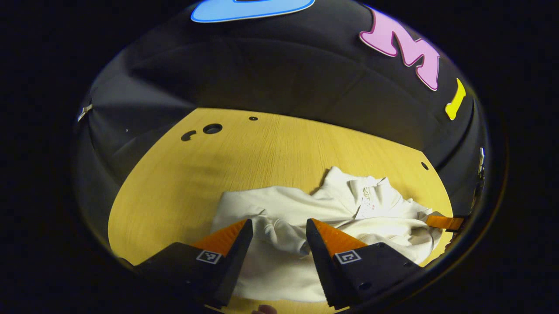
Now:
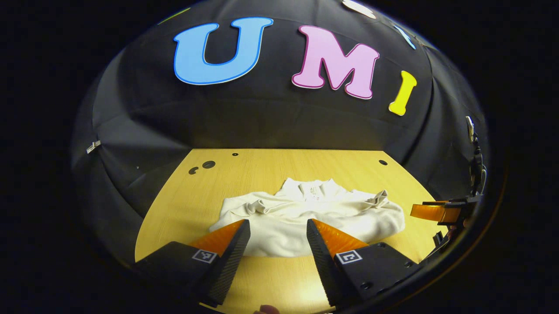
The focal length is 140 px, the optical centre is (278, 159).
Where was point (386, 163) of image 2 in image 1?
[427, 167]
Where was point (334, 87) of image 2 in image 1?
[407, 63]
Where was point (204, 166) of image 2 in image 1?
[205, 131]
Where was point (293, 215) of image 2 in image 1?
hidden
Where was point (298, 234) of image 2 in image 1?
hidden
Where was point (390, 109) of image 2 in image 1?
[446, 109]
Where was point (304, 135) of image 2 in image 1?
[355, 110]
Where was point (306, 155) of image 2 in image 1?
[351, 137]
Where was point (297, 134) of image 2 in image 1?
[348, 106]
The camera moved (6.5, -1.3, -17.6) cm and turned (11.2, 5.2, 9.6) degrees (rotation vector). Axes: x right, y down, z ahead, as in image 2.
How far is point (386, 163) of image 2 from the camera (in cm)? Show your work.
Match in image 1: (427, 167)
Lens distortion: too large to triangulate
Estimated depth ≈ 60.4 cm
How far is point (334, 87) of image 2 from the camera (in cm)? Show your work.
Match in image 1: (407, 63)
Lens distortion: too large to triangulate
Estimated depth ≈ 40.4 cm
